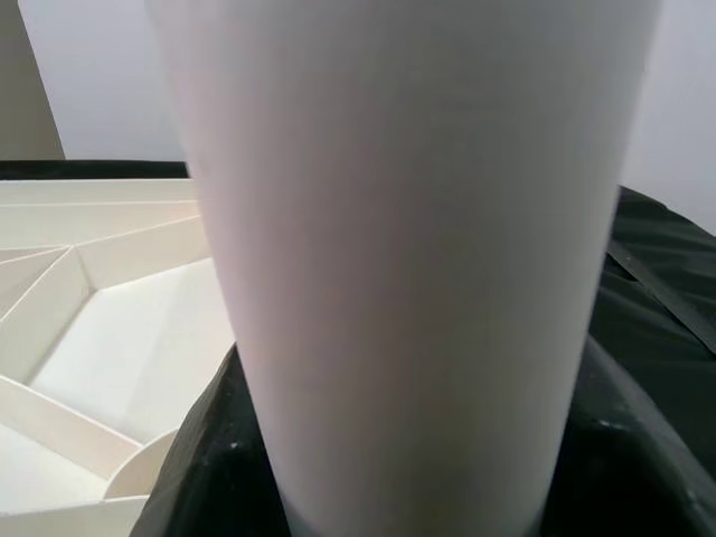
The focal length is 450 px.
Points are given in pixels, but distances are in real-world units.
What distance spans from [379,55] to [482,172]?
0.049 ft

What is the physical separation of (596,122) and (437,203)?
19mm

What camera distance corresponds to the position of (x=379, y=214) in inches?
1.82

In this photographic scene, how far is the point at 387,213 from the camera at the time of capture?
0.151 ft

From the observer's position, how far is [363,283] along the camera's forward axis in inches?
1.95

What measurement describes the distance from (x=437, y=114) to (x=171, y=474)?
0.055 m

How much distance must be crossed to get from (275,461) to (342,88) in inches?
1.85

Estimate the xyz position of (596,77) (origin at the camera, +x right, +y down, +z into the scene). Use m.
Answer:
(0.024, -0.018, 0.045)

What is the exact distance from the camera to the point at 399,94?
42 millimetres

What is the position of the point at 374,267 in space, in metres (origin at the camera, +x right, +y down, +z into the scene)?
(0.002, 0.000, 0.049)

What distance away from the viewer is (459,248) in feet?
0.157

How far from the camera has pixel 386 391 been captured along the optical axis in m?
0.055

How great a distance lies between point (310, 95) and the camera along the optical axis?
1.66 inches

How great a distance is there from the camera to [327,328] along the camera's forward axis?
0.053m

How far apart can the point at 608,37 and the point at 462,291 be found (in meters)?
0.028

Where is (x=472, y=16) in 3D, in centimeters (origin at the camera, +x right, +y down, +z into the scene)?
(1.0, -2.1, 3.9)

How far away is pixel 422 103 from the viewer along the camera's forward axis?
0.042 metres

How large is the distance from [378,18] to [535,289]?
0.033 m
